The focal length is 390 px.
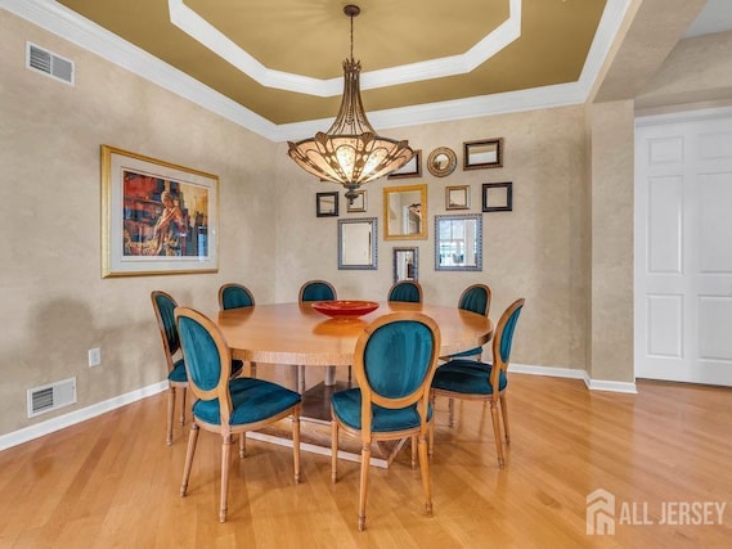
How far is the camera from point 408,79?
11.6 ft

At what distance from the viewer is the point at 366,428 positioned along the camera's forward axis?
5.33ft

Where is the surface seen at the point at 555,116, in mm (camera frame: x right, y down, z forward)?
(1809, -1510, 3669)

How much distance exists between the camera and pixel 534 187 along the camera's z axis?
3.74 meters

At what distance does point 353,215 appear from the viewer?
4.48m

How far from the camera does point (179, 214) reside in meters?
3.49

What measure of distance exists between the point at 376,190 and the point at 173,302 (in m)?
2.55

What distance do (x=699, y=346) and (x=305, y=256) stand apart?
4.00 m

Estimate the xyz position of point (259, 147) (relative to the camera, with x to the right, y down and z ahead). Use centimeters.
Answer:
(-122, -146, 452)

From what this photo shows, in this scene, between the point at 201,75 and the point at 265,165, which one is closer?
the point at 201,75

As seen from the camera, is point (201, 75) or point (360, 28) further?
point (201, 75)

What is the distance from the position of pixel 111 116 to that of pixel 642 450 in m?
4.17

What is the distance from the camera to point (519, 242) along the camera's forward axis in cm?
380

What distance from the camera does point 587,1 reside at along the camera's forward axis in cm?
241

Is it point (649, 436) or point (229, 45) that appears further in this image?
point (229, 45)

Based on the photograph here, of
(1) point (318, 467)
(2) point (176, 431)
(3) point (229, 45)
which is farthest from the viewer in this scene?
(3) point (229, 45)

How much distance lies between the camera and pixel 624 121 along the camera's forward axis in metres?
3.19

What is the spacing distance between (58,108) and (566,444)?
3.86m

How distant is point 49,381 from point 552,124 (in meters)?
4.52

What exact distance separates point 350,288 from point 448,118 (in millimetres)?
2115

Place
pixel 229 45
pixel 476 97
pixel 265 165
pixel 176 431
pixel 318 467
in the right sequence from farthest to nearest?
pixel 265 165
pixel 476 97
pixel 229 45
pixel 176 431
pixel 318 467

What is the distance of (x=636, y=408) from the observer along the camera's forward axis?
9.39 feet

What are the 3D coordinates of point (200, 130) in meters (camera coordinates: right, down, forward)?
(-1.55, -1.35, 3.71)
